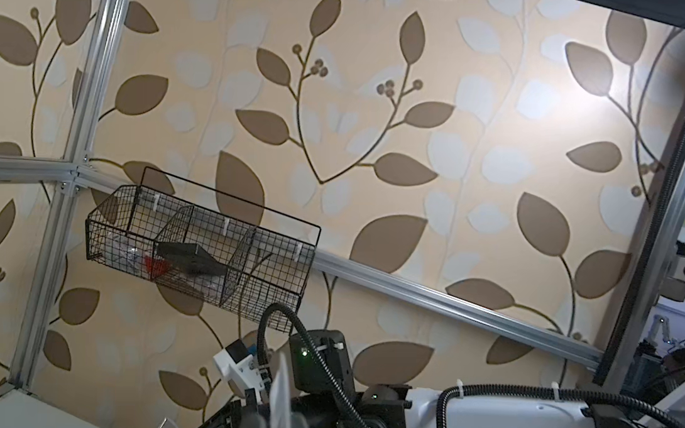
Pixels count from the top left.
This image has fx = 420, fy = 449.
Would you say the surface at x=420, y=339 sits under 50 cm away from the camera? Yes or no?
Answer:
no
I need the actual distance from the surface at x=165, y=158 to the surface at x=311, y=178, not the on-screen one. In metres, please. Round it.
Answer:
0.29 m
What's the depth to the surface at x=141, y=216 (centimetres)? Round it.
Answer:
76 cm
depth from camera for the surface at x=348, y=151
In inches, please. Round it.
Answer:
31 in
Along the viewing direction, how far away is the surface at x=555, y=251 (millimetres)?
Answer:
807 mm
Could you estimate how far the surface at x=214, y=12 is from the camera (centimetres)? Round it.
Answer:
76 cm
